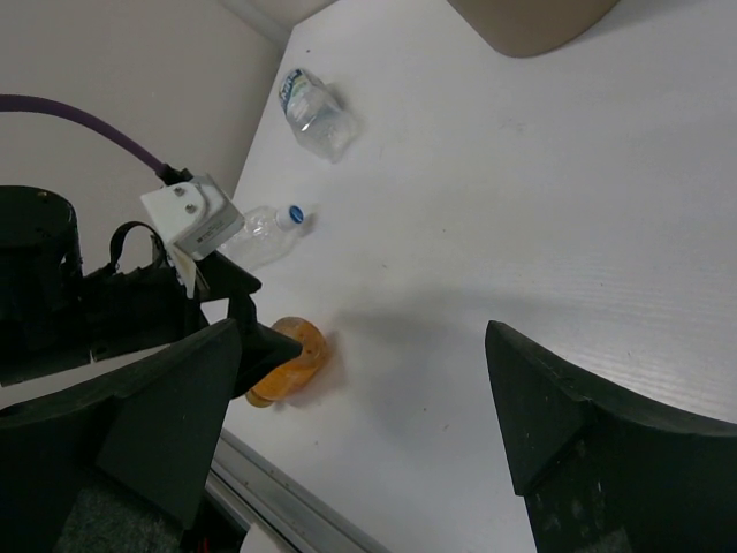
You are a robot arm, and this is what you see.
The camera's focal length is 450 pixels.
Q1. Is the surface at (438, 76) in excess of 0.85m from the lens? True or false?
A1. False.

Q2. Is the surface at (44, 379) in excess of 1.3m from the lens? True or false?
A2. False.

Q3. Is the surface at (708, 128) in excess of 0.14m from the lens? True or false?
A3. True.

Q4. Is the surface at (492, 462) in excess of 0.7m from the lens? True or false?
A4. False.

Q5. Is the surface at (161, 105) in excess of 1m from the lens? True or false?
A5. False.

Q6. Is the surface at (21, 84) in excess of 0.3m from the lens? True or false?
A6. True.

